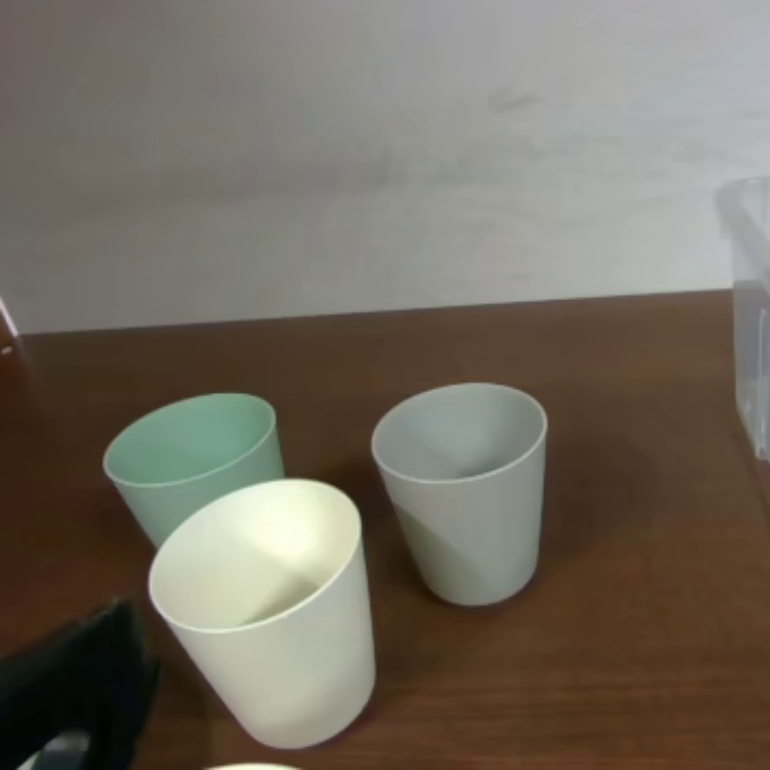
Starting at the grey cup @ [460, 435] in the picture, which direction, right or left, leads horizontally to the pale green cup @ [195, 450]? left
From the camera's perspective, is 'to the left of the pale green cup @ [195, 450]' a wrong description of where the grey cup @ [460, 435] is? yes
